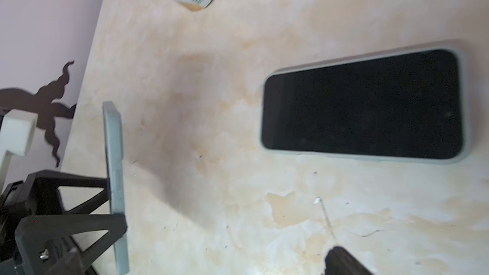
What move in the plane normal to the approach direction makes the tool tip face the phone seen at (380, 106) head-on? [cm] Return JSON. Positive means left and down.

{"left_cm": -12.9, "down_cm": -0.1}

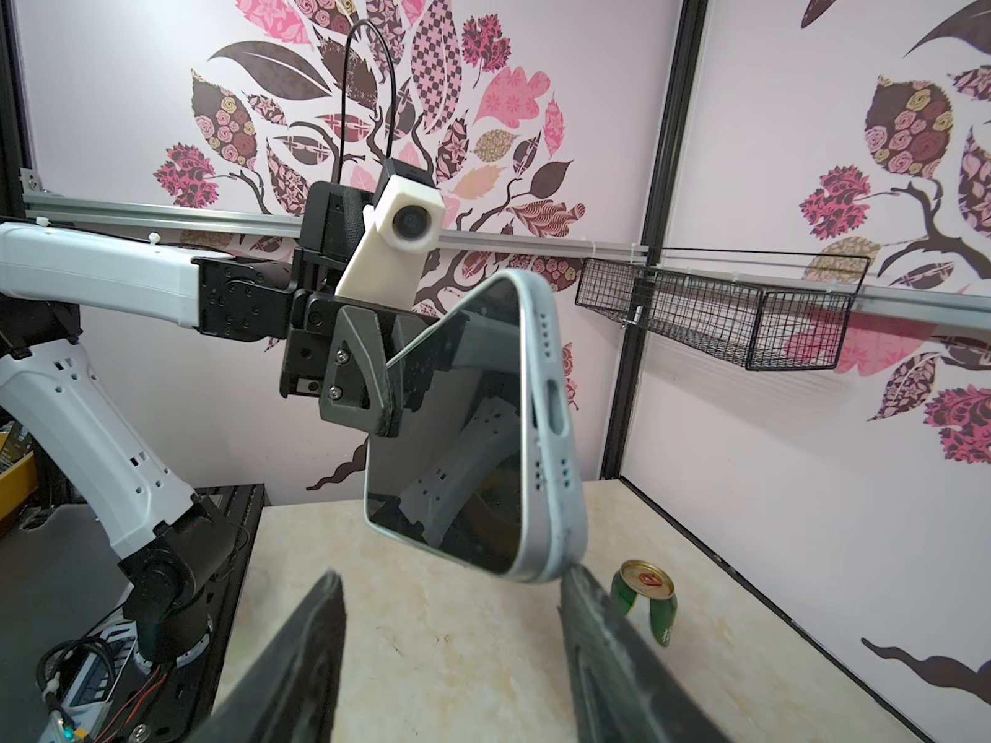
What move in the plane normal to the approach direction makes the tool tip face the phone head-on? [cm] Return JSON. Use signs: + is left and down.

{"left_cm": -0.5, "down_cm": -0.5}

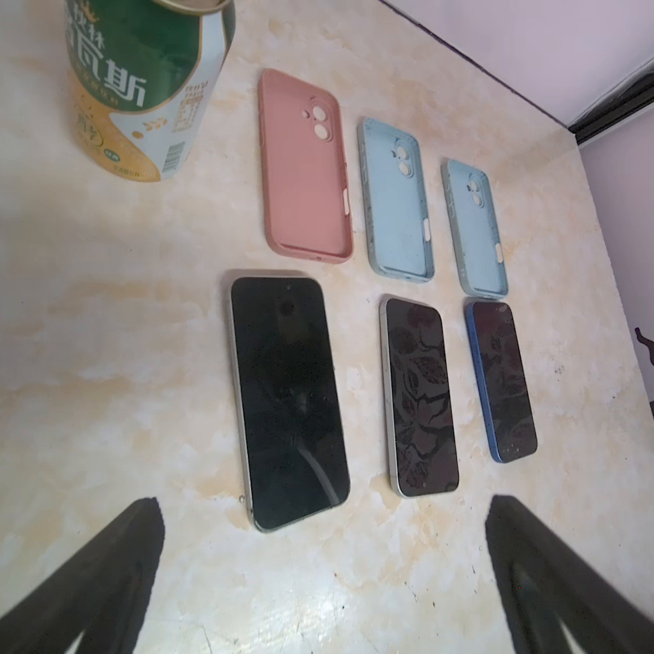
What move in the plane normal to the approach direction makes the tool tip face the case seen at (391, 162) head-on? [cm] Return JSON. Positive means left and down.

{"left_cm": -7.1, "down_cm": -4.9}

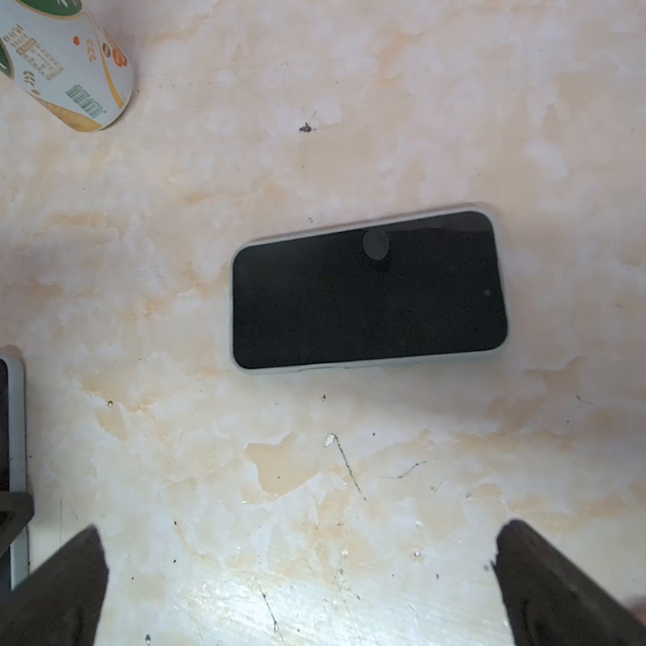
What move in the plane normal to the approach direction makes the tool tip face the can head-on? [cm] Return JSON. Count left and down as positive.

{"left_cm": 15.7, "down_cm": -12.8}

